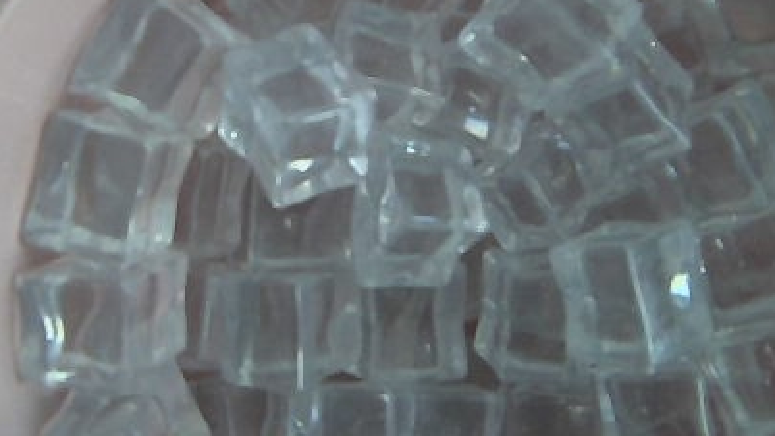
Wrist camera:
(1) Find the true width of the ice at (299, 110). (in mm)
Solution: Maybe 30 mm.
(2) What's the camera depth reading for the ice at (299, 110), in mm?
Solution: I'd estimate 166 mm.
